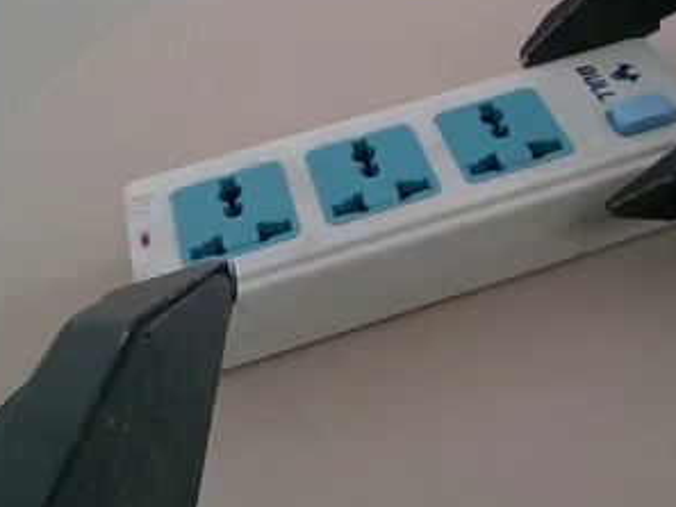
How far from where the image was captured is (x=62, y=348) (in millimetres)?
77

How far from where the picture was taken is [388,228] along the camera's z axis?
0.820 feet

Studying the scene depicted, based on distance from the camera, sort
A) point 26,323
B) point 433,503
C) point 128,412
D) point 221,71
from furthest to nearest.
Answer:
1. point 221,71
2. point 26,323
3. point 433,503
4. point 128,412

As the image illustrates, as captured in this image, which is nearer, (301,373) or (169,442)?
(169,442)

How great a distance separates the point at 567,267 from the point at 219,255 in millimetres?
103

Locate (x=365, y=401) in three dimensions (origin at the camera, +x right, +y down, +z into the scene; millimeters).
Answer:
(8, 41, 253)

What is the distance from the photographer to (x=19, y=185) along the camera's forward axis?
337 mm

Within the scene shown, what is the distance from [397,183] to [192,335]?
0.571 ft

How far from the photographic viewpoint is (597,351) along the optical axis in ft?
0.817

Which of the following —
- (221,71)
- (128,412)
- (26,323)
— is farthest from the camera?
(221,71)

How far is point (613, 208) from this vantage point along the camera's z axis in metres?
0.243

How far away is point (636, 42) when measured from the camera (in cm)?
28.5

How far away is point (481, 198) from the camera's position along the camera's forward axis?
0.250 m

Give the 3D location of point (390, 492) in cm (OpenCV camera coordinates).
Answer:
(1.4, 6.1, 23.3)

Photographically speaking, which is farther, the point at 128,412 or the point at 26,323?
the point at 26,323

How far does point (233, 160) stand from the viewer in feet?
0.918

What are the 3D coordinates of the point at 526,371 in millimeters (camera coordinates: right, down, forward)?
(53, 33, 249)

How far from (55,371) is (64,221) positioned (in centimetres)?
25.6

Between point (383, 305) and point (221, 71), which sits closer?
point (383, 305)

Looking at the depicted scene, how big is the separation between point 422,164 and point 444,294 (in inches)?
1.54

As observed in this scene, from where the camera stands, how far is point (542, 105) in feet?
0.888

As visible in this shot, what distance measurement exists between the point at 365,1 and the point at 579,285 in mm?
175
